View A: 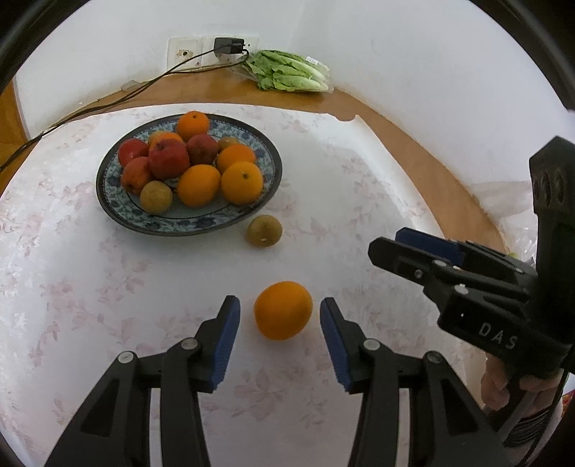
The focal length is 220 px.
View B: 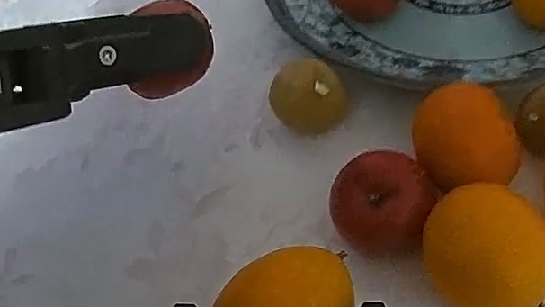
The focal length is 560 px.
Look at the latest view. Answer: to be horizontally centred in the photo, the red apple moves left.
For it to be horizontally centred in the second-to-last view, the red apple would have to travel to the right.
